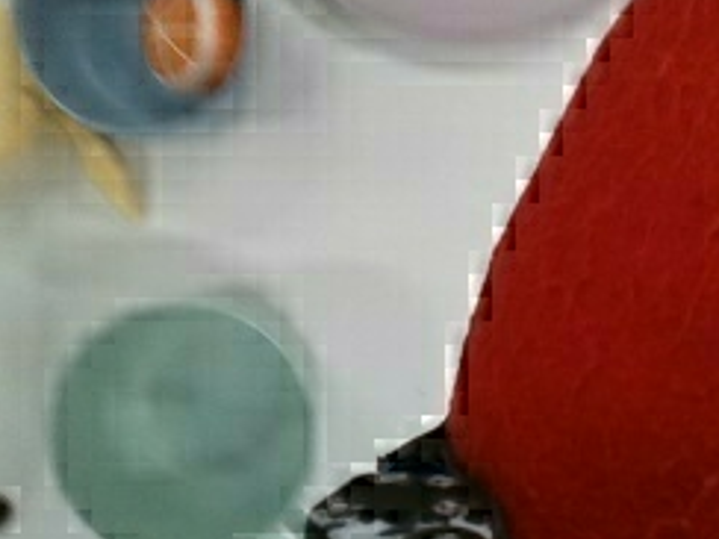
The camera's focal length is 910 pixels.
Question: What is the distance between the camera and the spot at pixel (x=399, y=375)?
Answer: Around 47.4 cm

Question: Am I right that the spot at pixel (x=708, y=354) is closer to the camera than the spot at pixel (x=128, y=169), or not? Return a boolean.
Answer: True

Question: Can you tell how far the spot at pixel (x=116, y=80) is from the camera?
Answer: Around 48.3 cm

